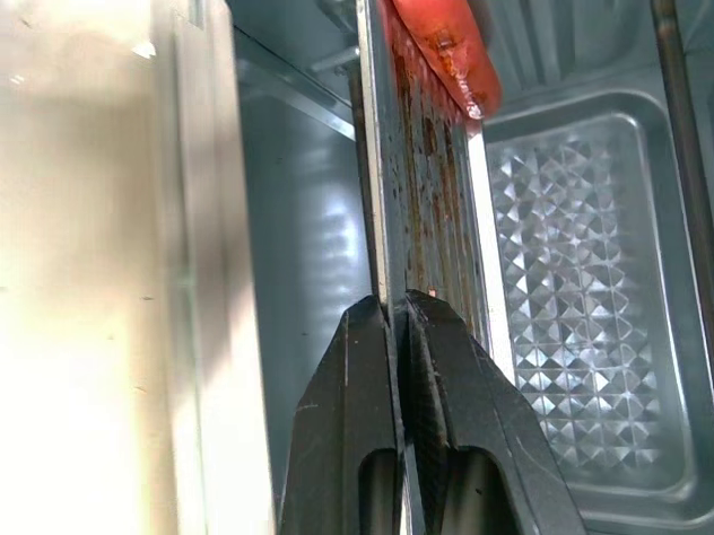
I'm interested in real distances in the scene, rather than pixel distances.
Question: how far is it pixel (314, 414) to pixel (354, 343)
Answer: 15 mm

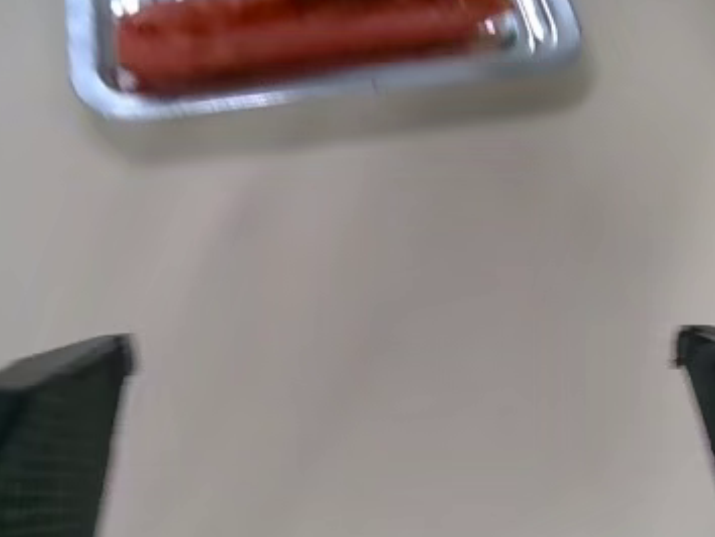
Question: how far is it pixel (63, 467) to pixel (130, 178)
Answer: 151 mm

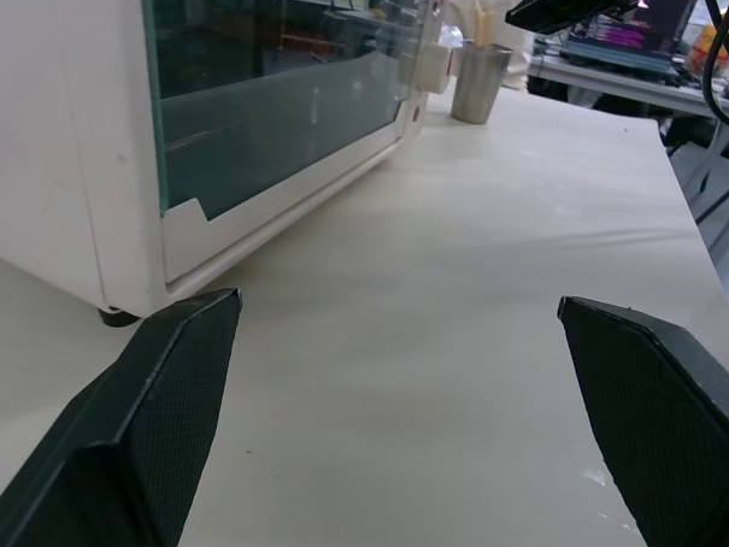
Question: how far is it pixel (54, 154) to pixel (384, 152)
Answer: 245 mm

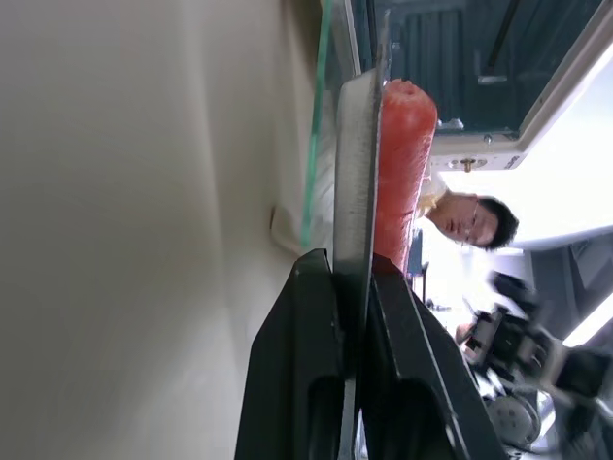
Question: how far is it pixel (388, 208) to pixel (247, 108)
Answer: 97 mm

